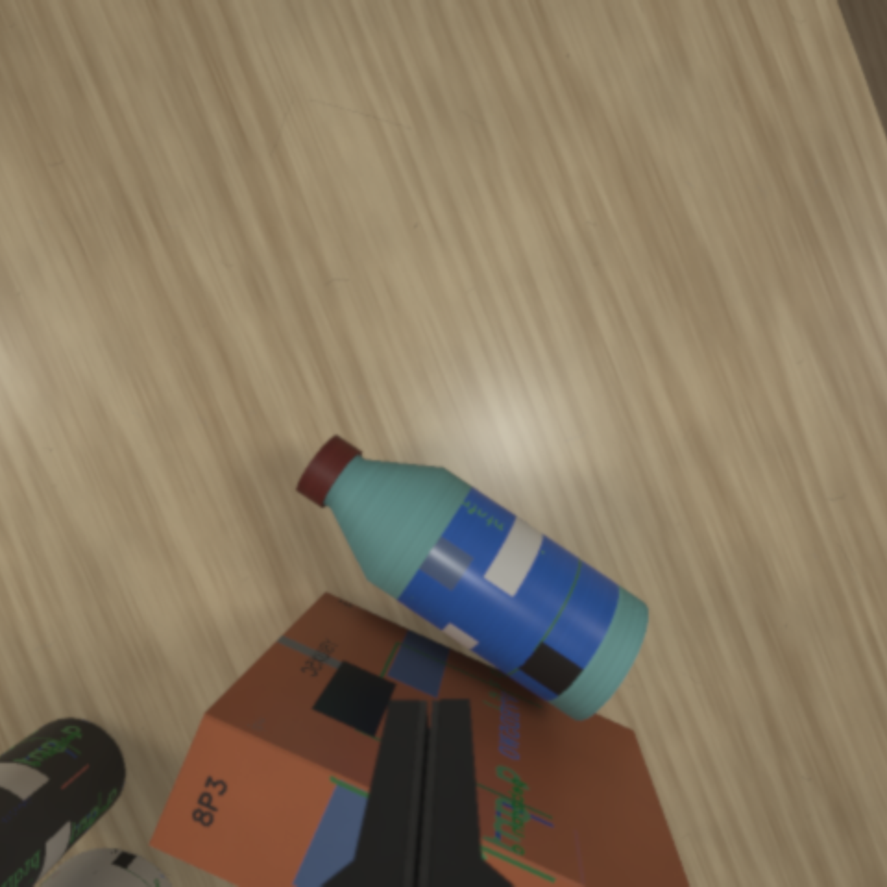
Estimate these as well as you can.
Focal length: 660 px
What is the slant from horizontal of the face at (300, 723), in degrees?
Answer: 90 degrees
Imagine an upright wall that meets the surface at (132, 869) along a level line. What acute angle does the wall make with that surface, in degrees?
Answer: 0 degrees
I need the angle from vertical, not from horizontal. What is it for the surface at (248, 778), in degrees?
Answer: 90 degrees
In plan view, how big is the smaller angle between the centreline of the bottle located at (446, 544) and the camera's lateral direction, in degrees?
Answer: 34 degrees
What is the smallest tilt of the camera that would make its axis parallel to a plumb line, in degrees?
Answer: 7 degrees
